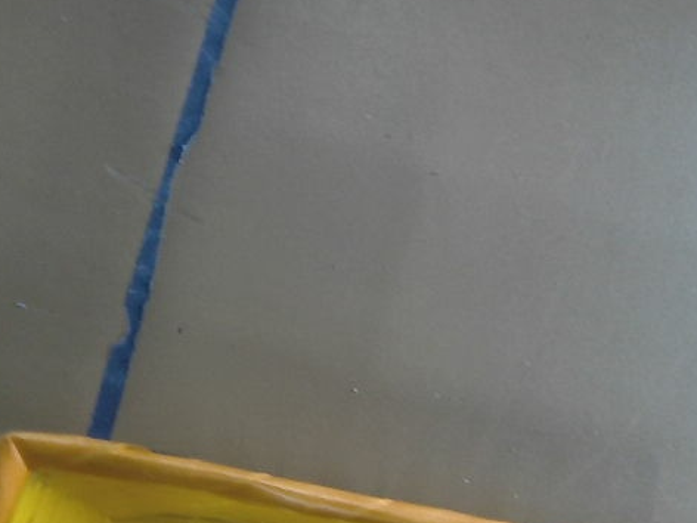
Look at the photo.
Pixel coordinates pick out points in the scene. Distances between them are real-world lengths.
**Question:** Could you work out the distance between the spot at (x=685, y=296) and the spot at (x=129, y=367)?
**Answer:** ~26.9cm

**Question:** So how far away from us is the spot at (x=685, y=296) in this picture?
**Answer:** ~34.7cm

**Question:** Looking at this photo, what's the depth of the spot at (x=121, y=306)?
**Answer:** ~29.4cm

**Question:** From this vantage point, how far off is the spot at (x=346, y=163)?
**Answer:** ~31.8cm

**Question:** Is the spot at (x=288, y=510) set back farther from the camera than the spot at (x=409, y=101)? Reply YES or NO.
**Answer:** NO

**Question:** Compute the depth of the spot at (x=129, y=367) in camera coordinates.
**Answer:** ~29.3cm

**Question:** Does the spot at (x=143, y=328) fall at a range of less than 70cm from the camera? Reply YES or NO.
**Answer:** YES

